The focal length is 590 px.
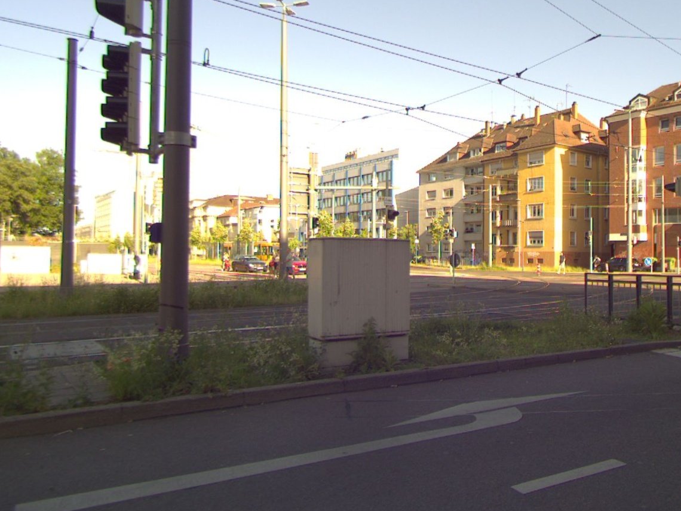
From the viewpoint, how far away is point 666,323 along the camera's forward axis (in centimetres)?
976

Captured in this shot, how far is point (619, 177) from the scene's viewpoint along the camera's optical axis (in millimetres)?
62636

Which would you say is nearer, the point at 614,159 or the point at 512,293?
the point at 512,293

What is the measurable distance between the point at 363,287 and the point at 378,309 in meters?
0.32

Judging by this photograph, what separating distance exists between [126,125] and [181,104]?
1.04m

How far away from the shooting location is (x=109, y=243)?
48.6 m

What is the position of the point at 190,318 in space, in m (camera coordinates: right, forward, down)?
(-1.74, 7.22, 0.71)

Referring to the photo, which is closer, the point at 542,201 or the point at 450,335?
the point at 450,335

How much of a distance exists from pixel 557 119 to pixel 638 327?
2830 inches

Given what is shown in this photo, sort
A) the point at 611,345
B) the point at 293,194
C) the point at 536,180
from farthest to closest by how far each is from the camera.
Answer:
1. the point at 536,180
2. the point at 293,194
3. the point at 611,345

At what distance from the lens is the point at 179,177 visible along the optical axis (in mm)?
6000

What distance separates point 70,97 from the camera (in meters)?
15.4

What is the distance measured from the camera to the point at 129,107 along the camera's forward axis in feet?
21.9

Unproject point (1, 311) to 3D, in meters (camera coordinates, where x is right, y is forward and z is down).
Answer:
(-2.68, 5.05, 0.42)

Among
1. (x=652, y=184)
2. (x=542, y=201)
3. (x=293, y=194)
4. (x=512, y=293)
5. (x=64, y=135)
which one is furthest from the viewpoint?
(x=542, y=201)

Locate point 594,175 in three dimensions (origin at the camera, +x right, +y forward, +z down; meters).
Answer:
(33.62, 74.37, -10.15)

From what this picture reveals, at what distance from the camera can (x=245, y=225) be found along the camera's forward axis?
248 feet

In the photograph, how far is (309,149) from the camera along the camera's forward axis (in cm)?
3429

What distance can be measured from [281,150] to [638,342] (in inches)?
1007

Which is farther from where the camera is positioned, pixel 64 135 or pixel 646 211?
pixel 646 211

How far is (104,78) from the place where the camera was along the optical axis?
7.07 meters

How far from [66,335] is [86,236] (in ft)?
137

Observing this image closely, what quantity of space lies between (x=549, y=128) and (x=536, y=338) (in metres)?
70.3
